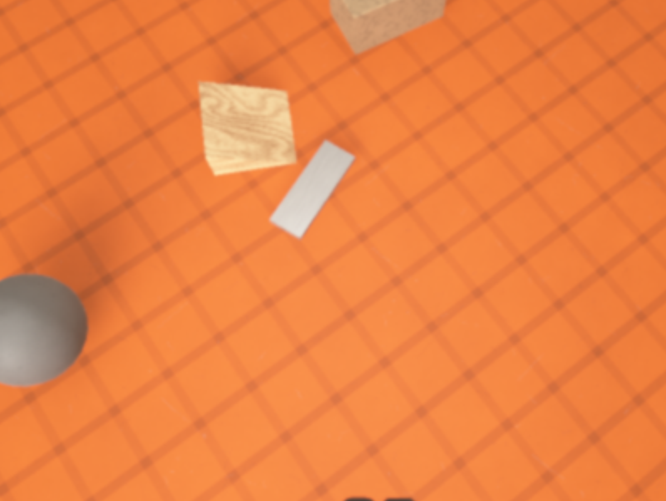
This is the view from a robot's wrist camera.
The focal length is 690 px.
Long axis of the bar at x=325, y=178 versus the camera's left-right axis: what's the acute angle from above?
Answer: 57°
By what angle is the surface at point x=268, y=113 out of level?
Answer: 26°
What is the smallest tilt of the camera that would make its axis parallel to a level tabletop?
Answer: 73°
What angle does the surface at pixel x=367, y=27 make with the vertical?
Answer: 0°
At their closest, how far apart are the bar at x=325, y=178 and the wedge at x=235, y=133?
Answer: 1 centimeter
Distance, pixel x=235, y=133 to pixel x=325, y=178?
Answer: 7 centimeters
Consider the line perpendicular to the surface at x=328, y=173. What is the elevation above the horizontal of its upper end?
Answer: 89°
